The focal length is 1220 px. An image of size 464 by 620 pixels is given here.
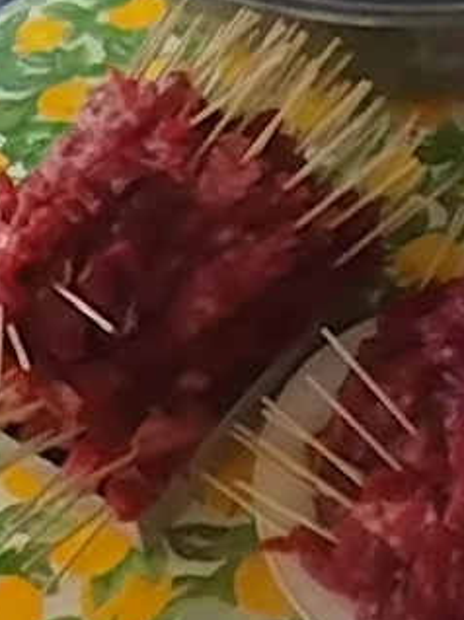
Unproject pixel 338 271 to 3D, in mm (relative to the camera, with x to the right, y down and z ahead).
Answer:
(65, -23, 741)

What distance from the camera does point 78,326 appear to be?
26.71 inches

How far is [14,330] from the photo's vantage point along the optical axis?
0.672 metres

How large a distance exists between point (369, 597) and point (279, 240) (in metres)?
0.203

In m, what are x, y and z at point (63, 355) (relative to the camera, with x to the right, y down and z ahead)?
(-0.091, 0.024, 0.678)

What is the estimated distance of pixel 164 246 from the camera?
69.1cm

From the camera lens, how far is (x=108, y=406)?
2.242 feet

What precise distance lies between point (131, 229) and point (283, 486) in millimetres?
169

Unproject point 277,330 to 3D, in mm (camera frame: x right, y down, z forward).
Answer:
(28, 12, 733)

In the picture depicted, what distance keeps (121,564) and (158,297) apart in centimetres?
15.3

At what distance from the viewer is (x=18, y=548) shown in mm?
725

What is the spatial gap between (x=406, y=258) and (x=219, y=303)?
186 millimetres

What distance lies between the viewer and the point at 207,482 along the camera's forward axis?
70.5cm

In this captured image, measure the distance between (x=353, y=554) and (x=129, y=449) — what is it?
131 millimetres

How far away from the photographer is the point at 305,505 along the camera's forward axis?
699 millimetres

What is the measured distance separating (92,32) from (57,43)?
0.032 m

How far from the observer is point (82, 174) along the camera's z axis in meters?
0.698

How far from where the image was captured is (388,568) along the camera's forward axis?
2.078 ft
